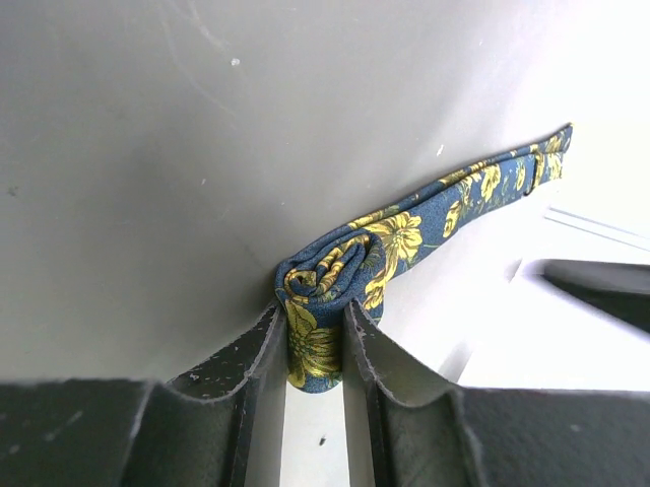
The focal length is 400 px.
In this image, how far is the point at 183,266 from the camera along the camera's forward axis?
107 mm

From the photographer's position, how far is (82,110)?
7.4cm

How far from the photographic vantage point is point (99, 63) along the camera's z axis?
73mm

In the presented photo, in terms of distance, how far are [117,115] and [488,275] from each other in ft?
1.552

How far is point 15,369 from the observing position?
82 mm

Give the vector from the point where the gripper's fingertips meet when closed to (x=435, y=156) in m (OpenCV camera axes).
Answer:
(0.062, -0.068, 0.061)

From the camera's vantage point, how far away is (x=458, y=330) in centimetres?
47.3

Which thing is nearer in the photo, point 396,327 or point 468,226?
point 396,327

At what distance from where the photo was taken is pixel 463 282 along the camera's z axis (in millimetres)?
388

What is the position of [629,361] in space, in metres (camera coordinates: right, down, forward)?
(0.493, 0.186, 0.637)

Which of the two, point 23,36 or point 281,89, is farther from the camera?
point 281,89

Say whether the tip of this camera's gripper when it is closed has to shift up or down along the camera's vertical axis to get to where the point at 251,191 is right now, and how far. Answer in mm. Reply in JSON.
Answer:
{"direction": "up", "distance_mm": 36}

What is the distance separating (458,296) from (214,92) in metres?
0.352

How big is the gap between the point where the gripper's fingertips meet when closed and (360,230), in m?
0.034

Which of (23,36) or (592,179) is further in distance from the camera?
(592,179)

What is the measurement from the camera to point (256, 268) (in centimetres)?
13.1

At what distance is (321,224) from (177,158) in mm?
68

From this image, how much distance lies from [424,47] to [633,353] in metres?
0.714

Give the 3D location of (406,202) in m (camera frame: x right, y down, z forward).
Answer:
(0.039, -0.021, 0.191)

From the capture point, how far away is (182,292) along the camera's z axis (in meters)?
0.110

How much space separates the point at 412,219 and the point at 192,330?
0.372ft

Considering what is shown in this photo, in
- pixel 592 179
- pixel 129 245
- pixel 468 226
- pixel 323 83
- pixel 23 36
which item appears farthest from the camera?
pixel 592 179

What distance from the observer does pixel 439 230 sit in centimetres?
21.4

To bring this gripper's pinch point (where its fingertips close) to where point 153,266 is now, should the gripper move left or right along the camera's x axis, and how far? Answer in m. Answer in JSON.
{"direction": "left", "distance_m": 0.039}

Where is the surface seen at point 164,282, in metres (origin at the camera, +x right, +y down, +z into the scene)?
(-0.042, 0.009, 0.104)

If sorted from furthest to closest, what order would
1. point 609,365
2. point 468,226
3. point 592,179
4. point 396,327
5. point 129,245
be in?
point 592,179, point 609,365, point 468,226, point 396,327, point 129,245

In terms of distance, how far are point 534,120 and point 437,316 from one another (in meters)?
0.200
